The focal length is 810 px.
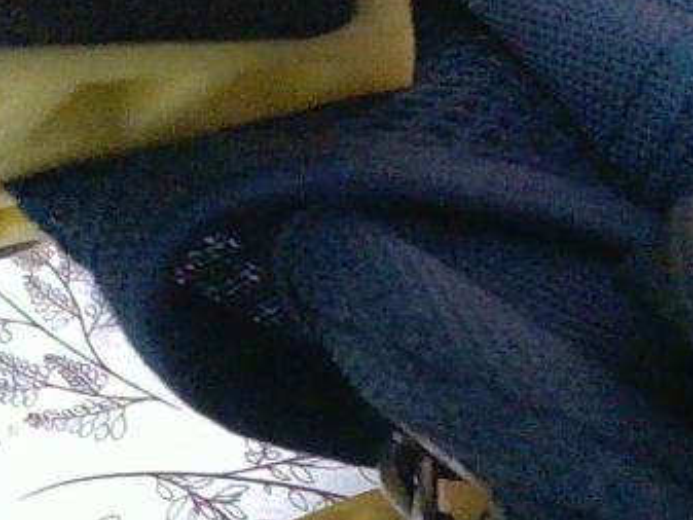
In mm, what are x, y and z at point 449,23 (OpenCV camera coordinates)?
(9, -21, 69)

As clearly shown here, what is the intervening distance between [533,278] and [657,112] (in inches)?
0.68

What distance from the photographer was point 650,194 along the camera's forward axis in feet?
0.197

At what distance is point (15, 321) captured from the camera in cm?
17.1

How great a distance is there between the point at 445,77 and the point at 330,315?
23mm

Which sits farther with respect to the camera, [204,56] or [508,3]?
[508,3]

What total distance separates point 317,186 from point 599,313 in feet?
0.068

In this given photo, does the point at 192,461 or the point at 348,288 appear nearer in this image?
the point at 348,288

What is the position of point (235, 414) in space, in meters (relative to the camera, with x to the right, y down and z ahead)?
(-0.008, 0.011, 0.060)

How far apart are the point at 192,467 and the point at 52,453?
26mm

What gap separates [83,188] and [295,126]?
0.048 feet

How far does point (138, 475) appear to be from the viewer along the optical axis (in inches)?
5.73

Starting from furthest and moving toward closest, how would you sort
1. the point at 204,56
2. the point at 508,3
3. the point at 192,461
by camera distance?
the point at 192,461
the point at 508,3
the point at 204,56

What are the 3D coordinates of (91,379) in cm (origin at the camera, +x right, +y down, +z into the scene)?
(-4.9, 2.3, 16.0)

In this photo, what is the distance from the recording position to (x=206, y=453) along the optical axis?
0.483 ft

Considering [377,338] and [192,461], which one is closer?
[377,338]

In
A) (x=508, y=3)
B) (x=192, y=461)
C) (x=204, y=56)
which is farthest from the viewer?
(x=192, y=461)

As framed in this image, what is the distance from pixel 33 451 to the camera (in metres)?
0.150

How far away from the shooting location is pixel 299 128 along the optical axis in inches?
2.20

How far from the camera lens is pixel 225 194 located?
5.0cm

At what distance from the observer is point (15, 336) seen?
0.168 meters

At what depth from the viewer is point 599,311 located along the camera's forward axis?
53 mm
